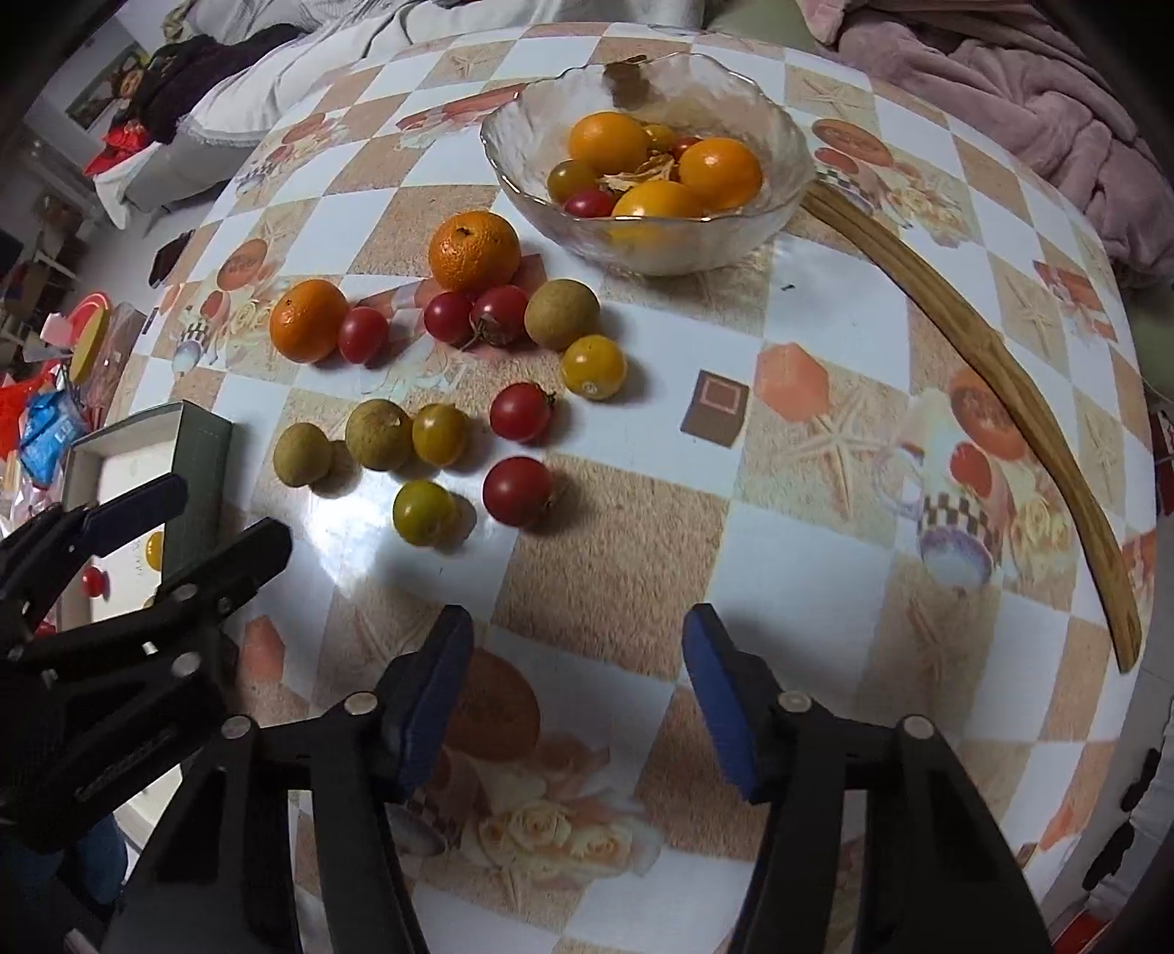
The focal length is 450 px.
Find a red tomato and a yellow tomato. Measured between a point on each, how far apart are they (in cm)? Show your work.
Red tomato: pixel (519, 485), depth ≈ 13.5 cm
Yellow tomato: pixel (593, 362), depth ≈ 14.0 cm
Difference across the image ≈ 4.5 cm
Depth difference = 14.0 - 13.5 = 0.5 cm
Distance = √(difference across the image² + depth difference²) = √(4.5² + 0.5²) = 4.5 cm
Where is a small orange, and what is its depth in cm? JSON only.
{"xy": [719, 166], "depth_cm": 13.3}
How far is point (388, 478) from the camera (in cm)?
16.3
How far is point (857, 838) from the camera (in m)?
0.114
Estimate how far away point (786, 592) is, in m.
0.137
